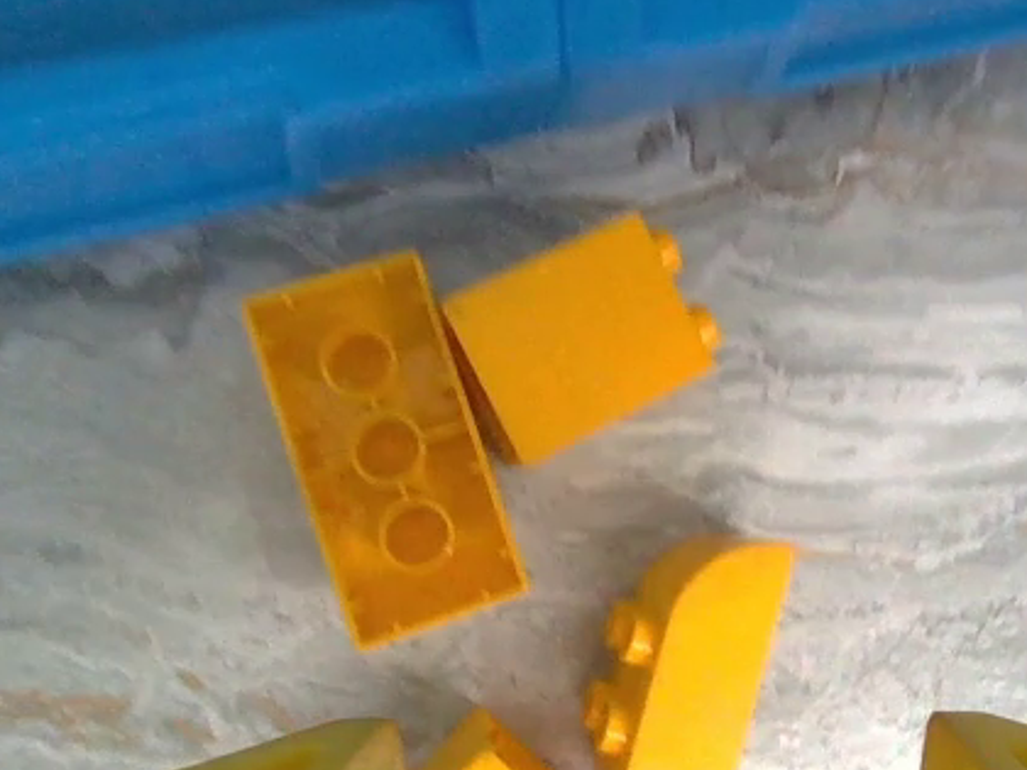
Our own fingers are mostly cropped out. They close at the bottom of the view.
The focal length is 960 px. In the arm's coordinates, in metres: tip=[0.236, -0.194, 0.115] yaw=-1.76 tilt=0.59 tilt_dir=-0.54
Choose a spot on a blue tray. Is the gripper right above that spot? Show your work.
Blue tray: pixel (218, 86)
Spot straight below the gripper: (547, 634)
Error right in the picture ≈ -0.052 m
Error up in the picture ≈ 0.085 m
Picture right, in the arm's axes = (cos(yaw), sin(yaw)) = (cos(-1.76), sin(-1.76)) = (-0.188, -0.982)
Picture up, in the arm's axes = (-sin(yaw), cos(yaw)) = (0.982, -0.188)
Move = error right · picture right + error up · picture up = -0.052 · (-0.188, -0.982) + 0.085 · (0.982, -0.188) = (0.093, 0.035) m
New position = tip + move = (0.236, -0.194) + (0.093, 0.035) = (0.329, -0.159) m
Length of the move = √(0.093² + 0.035²) = 0.099 m
Lined up (within 0.02 m)? 0.099 ≥ 0.02, so no
